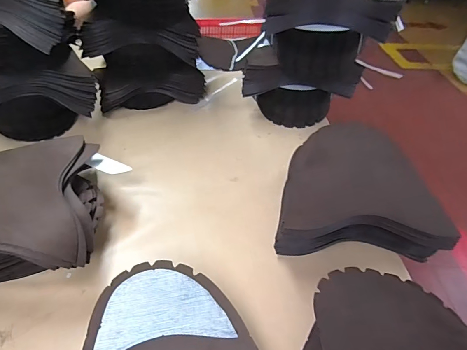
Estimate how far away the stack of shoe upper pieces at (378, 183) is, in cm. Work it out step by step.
Edge pixels: (275, 235), (460, 235)
Physical size ~ 31.4 cm
Size in the image = 460 - 275 = 185 px
Focal length ~ 330 px
Depth = focal length * physical size / size in the image = 330 * 31.4 / 185 = 56.0 cm
